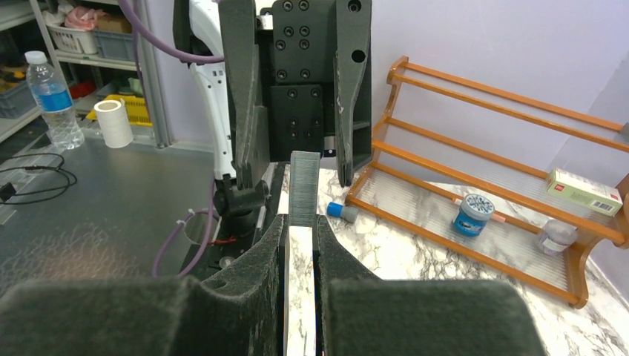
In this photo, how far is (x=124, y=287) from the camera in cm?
3.4

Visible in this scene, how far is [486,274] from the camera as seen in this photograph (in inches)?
25.34

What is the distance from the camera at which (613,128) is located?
1.850 feet

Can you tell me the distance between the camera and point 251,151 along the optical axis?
153mm

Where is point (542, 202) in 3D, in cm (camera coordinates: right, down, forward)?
(44.2, 4.3, 62.2)

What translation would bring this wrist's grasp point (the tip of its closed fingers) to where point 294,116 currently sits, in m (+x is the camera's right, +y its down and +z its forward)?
(-0.009, -0.060, 0.061)

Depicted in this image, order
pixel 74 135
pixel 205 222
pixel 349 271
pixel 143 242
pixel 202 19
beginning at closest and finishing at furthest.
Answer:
1. pixel 349 271
2. pixel 202 19
3. pixel 143 242
4. pixel 205 222
5. pixel 74 135

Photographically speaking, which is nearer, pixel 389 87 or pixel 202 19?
pixel 202 19

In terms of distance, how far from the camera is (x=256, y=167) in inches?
6.38

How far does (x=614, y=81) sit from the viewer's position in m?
0.713

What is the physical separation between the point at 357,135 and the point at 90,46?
2.501 meters

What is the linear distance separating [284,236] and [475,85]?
2.144ft

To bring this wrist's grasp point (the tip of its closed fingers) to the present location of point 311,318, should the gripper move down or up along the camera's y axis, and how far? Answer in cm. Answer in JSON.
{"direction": "down", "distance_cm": 20.8}

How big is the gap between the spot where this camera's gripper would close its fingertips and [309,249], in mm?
500

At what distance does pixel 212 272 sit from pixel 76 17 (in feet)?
7.252

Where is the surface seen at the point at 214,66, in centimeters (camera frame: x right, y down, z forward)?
(-16.0, -17.9, 50.4)

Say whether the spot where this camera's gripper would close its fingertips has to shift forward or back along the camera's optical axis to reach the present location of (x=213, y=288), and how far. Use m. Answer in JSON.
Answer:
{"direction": "back", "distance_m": 0.080}

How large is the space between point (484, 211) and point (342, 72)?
602mm

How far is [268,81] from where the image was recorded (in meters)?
0.208

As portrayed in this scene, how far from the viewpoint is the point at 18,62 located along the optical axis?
2.093m

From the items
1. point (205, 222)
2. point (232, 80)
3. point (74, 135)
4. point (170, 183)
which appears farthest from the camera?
point (74, 135)

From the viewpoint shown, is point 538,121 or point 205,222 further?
point 205,222

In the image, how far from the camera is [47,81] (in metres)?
0.692

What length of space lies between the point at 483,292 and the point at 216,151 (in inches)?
21.31

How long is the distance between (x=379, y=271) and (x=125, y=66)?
213.6cm

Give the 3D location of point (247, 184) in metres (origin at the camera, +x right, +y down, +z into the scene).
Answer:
(-0.032, 0.002, 0.149)

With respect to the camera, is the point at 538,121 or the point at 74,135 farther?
the point at 74,135
